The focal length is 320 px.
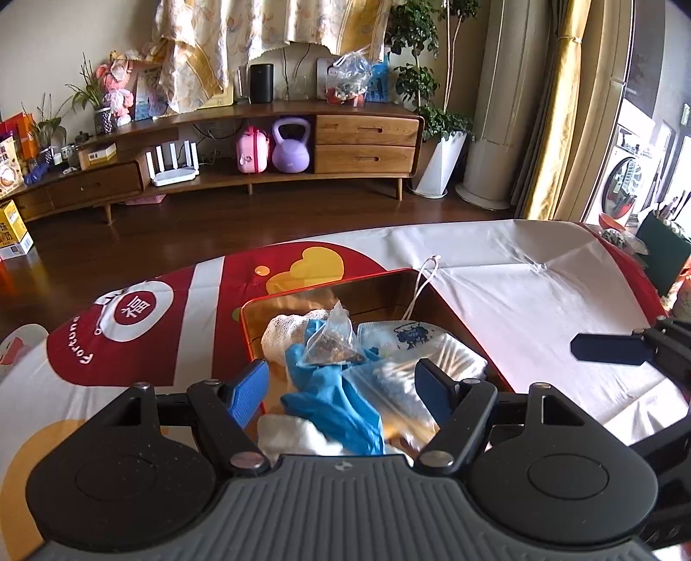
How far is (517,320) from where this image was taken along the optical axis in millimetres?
357

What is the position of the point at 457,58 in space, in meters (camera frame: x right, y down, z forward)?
(0.597, -1.188, 1.283)

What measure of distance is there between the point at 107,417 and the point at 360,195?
165.8cm

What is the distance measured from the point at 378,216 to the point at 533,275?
1130mm

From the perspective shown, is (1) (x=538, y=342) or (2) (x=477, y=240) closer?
(1) (x=538, y=342)

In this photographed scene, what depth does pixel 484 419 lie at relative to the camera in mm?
76

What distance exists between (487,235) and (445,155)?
1.198 metres

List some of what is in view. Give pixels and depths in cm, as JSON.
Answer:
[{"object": "printed face mask", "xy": [401, 334], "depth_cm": 28.5}, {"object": "blue glove", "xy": [333, 401], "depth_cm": 19.4}, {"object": "red tin", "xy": [302, 295], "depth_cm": 29.3}, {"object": "white crumpled cloth", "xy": [293, 436], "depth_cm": 17.1}]

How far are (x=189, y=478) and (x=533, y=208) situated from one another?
1.779 m

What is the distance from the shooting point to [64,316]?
2.962 ft

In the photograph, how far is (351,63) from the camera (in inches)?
48.36

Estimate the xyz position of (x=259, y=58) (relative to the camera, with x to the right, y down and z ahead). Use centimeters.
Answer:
(-40.3, -111.9, 125.1)

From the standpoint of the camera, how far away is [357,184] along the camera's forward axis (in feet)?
5.599

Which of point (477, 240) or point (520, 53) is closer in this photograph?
point (477, 240)

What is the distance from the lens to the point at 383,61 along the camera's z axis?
133.3 centimetres

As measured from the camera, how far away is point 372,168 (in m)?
1.471

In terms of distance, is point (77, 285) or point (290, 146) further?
point (290, 146)

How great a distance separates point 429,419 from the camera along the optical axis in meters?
0.199
